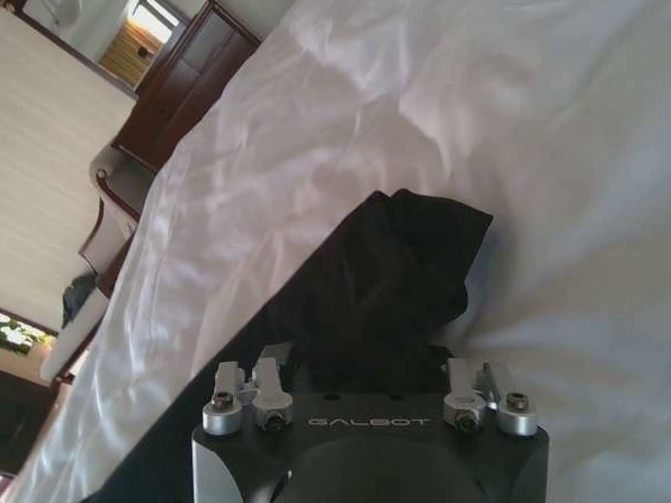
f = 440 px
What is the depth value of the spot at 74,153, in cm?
340.2 cm

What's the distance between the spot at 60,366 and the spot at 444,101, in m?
4.029 m

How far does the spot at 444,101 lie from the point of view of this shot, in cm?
30.7 cm

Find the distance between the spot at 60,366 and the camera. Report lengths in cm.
347.7 cm

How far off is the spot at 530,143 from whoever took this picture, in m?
0.222 m

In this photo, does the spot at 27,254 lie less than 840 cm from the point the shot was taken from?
Yes

